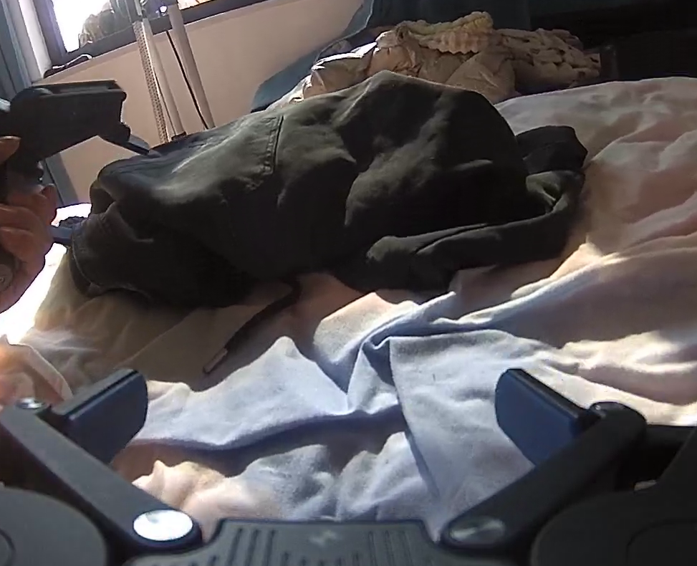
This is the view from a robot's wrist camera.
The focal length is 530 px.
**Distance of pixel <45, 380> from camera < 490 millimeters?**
Yes.

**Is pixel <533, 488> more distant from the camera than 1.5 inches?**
Yes.

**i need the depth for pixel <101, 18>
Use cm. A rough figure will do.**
173

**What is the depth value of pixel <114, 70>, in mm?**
1610

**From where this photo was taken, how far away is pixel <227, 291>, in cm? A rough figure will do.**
40

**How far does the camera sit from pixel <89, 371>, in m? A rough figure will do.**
0.35

